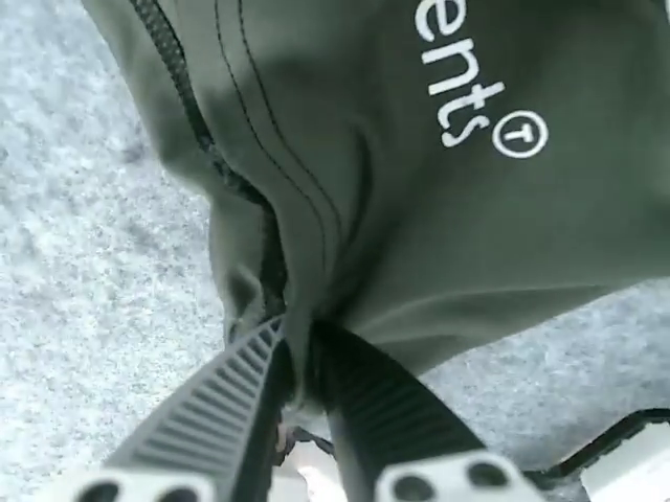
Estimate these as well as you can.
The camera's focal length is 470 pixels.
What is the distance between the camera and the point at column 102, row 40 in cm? 13.6 centimeters.
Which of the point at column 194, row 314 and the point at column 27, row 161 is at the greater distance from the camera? The point at column 194, row 314.
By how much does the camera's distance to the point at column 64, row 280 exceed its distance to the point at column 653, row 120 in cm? 4.6 centimeters.
